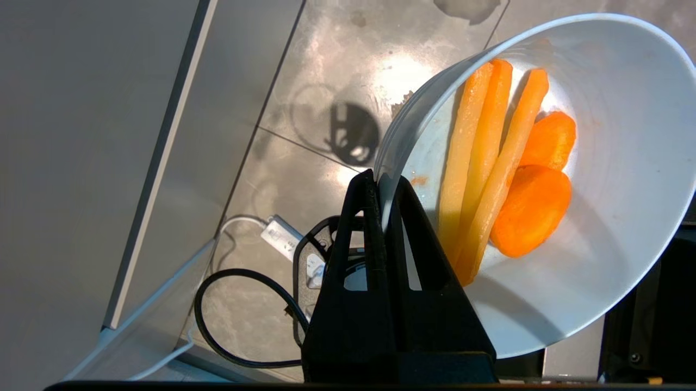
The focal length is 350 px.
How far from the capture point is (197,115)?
0.411 meters

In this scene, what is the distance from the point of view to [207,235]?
708 millimetres

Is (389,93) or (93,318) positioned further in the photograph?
(389,93)

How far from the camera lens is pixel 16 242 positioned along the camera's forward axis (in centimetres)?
23.1

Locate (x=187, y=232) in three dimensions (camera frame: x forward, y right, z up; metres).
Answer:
(0.578, -0.265, -0.051)

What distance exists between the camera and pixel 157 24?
0.270 meters

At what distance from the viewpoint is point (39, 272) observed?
268 millimetres

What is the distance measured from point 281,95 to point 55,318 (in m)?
0.574

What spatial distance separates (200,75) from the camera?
376 mm

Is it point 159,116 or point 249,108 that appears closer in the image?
point 159,116

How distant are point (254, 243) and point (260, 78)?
42.9 cm

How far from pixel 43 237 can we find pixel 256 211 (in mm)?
590

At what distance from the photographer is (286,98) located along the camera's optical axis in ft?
2.515

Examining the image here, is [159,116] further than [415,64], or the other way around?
[415,64]

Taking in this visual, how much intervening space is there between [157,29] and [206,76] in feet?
0.390

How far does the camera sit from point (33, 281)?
0.265 meters

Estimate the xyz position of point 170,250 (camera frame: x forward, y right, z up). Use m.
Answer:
(0.535, -0.271, -0.074)
